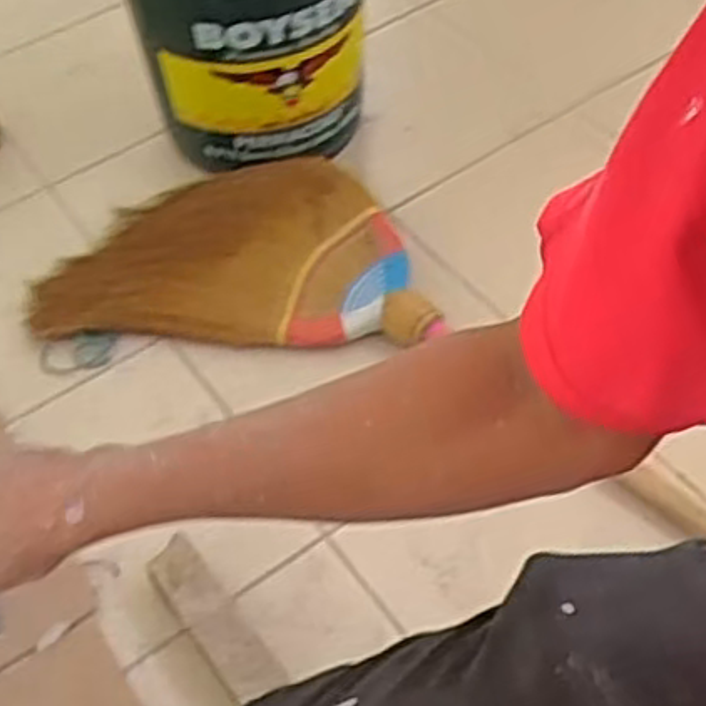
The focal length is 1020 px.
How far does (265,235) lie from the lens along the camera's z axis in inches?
45.76

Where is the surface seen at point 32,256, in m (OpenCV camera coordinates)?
(-0.415, -0.125, 1.306)

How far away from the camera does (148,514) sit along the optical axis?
1.685ft

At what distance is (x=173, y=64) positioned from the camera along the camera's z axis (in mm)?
1145

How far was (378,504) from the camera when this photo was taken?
504 mm

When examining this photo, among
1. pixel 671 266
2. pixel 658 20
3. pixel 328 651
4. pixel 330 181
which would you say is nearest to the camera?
pixel 671 266

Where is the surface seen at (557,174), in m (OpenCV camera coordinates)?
(0.266, -0.232, 1.322)

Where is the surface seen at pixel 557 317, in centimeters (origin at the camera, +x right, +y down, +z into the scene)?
(8.1, -1.4, 40.5)

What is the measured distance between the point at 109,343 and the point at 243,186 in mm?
248

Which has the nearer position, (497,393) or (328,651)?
(497,393)

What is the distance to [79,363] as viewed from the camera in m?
1.12

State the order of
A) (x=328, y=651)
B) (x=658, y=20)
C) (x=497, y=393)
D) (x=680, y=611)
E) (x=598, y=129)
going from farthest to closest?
1. (x=658, y=20)
2. (x=598, y=129)
3. (x=328, y=651)
4. (x=680, y=611)
5. (x=497, y=393)

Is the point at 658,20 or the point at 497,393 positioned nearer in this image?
the point at 497,393

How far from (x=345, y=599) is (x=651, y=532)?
0.945 feet

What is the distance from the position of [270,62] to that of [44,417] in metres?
0.46

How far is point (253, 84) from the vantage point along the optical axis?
3.792 ft

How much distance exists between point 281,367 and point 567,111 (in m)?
0.55

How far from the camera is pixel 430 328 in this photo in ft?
3.54

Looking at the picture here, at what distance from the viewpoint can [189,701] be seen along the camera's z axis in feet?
2.91

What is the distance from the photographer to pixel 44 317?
1.16 m

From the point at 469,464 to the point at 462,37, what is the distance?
111.0 cm

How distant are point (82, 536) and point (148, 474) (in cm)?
4.8
